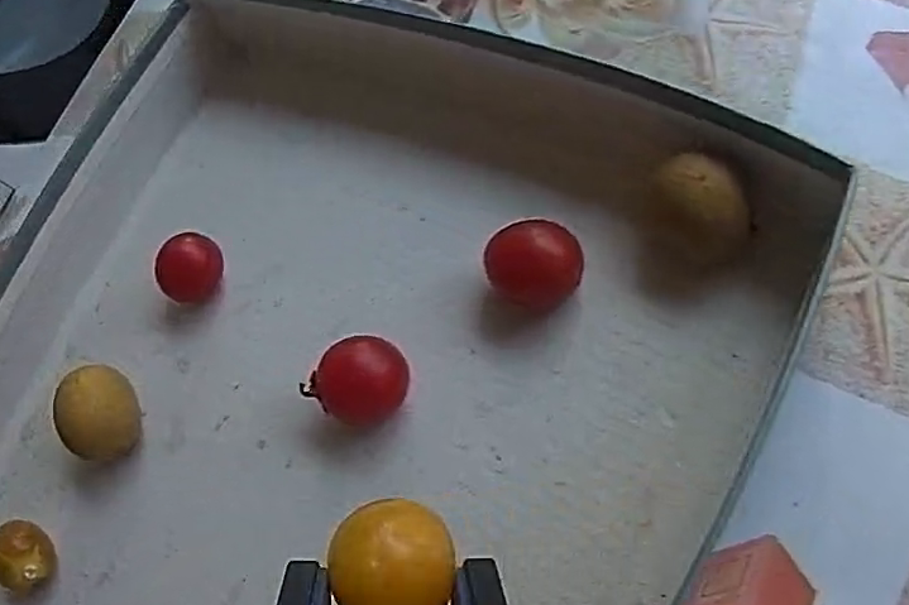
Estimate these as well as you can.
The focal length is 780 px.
(1) The red tomato at [534, 262] stays where it is. Does the white tray at [352, 153] need to be moved left or right to reach it?
Solution: Right
(2) Does the red tomato at [534, 262] have a width larger than 1 centimeter? Answer yes or no.
Solution: Yes
(3) Judging by depth from the camera, is the white tray at [352, 153] farther or closer than the yellow fruit at [387, 552]?
Solution: Farther
(4) Horizontal direction for moving the yellow fruit at [387, 552] to the red tomato at [534, 262]? (left/right)
Solution: Right
(5) The yellow fruit at [387, 552] doesn't move, so does the red tomato at [534, 262] have to travel farther from the camera or closer to the camera to get to it?
Solution: Closer
